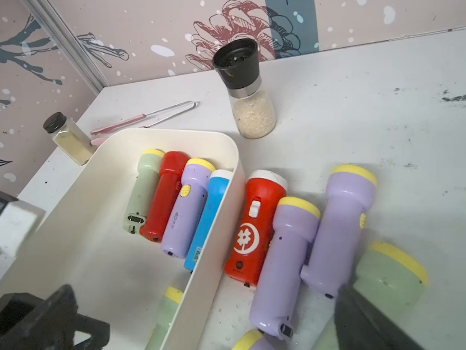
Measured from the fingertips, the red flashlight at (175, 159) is 29.3 cm away.
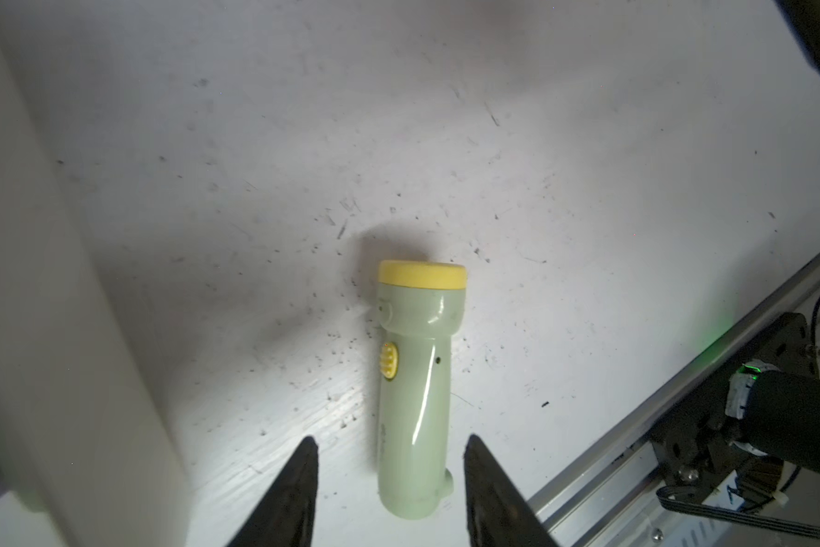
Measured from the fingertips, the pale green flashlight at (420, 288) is 6.5 cm away.
